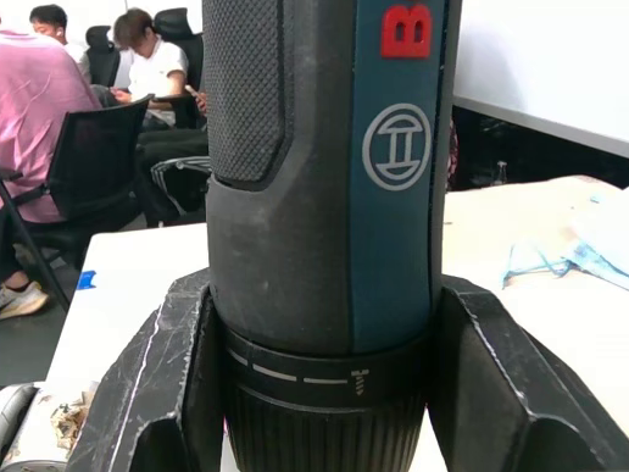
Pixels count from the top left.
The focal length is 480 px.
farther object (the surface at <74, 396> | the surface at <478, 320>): surface at <74, 396>
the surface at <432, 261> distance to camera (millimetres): 74
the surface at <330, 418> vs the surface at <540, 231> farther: surface at <540, 231>
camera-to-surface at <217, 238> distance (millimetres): 70
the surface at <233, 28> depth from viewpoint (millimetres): 61
